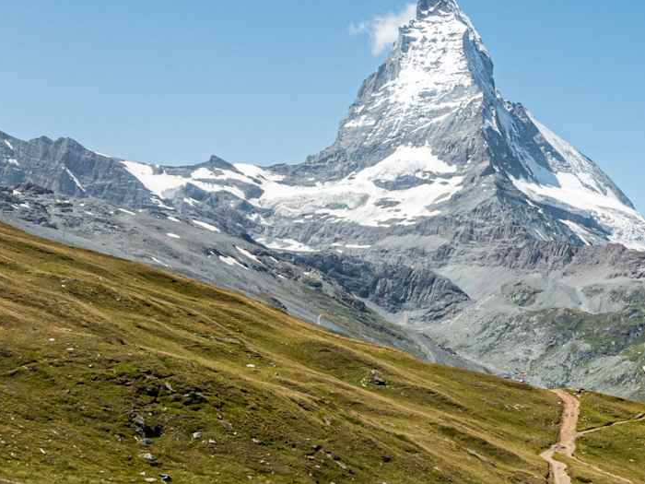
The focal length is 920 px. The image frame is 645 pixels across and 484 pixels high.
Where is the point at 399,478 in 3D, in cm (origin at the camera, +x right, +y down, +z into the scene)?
(655, 1975, 7763)

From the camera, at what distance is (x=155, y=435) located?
70.3 meters

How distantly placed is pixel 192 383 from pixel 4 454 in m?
21.2

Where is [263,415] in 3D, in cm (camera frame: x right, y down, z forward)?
(-472, 1423, 7766)

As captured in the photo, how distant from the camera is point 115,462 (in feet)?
210

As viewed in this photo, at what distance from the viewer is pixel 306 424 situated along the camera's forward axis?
7958 cm

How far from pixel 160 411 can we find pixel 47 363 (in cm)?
943

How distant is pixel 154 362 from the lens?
260 ft

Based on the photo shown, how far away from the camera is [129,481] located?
201ft

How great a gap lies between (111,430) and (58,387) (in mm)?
5934

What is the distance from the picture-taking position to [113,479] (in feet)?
198

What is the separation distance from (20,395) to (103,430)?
627cm

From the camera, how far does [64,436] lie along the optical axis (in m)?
65.1

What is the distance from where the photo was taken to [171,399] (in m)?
75.2

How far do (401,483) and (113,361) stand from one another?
2545 centimetres

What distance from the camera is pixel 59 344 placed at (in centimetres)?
7803

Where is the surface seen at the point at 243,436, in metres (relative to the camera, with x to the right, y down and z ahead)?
(-5.95, 15.08, 73.54)

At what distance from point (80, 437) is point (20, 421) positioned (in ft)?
13.4
